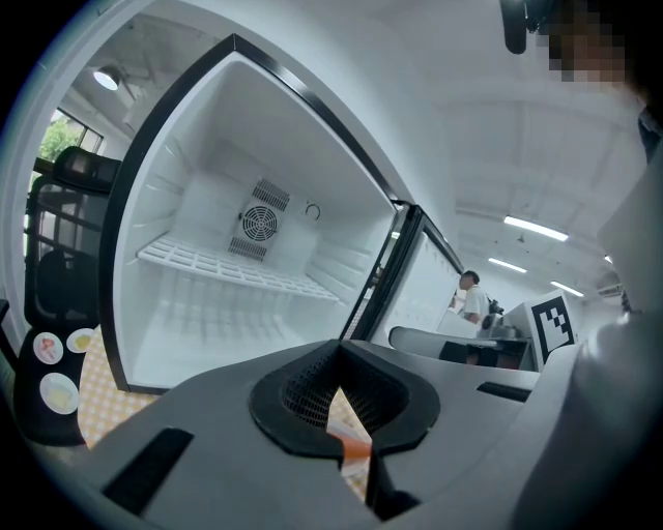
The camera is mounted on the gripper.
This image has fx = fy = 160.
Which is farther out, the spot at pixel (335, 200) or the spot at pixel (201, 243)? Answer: the spot at pixel (335, 200)
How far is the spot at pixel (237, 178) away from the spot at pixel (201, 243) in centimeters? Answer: about 15.8 cm
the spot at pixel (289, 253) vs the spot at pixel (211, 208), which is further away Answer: the spot at pixel (289, 253)
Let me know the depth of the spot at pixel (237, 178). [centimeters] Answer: about 27.8 cm
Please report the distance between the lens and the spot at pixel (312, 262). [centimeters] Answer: about 45.0 cm
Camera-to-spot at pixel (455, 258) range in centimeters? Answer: about 44.0 cm
